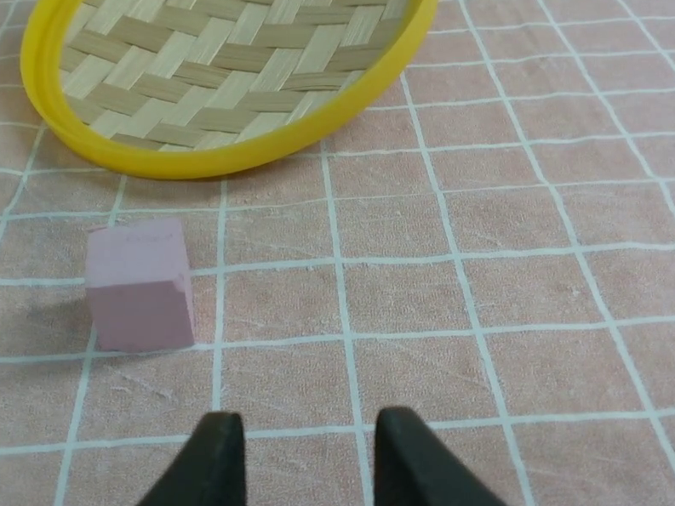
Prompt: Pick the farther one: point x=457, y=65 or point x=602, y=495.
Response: Point x=457, y=65 is further away.

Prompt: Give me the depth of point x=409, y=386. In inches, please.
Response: I'd say 10 inches.

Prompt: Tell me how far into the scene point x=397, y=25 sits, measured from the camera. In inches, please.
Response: I'd say 14 inches.

